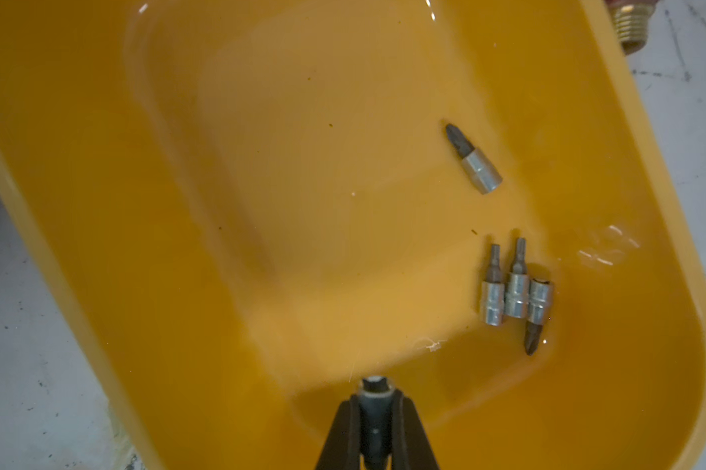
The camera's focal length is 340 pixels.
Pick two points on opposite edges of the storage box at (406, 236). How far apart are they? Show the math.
Real span: about 18.1 cm
Edge pixels: (22, 236), (690, 236)
Apparent span = 690 - 22 = 668 px
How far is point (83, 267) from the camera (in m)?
0.10
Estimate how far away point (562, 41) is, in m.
0.10
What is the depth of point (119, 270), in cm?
10.7
